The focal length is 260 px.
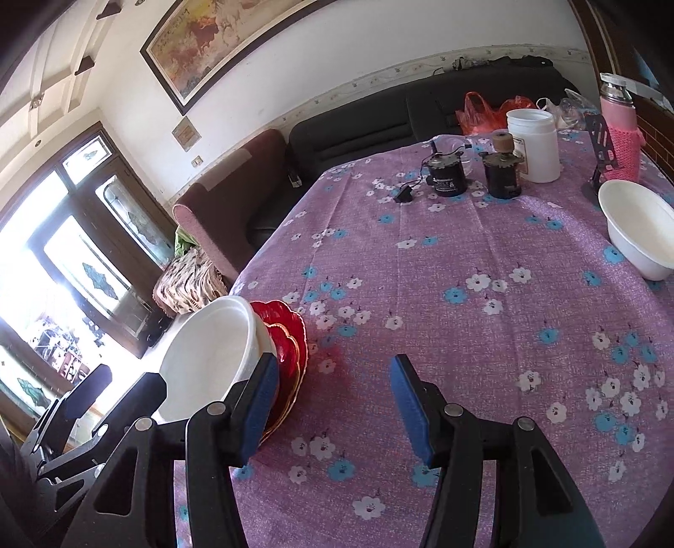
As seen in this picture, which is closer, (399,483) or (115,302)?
(399,483)

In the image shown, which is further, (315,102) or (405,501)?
(315,102)

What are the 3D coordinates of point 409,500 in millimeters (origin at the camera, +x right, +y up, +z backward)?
(57, -155, -139)

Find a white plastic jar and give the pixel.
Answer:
[533,143]

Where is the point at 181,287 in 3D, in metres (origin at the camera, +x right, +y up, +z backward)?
(-1.230, 0.025, -1.852)

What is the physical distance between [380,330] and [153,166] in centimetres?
335.5

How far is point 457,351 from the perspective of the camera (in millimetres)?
207

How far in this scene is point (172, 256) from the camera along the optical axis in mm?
2886

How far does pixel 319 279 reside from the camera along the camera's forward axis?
1.212 feet

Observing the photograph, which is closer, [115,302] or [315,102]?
[315,102]

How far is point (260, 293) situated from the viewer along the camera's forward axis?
1.311ft

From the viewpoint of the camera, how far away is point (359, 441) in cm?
19.3

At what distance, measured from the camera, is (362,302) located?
0.30m

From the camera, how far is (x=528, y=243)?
233mm

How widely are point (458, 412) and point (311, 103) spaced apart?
1.91m

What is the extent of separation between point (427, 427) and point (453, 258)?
24.7cm

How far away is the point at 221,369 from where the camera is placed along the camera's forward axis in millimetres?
265

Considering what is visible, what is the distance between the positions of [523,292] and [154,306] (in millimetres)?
3351
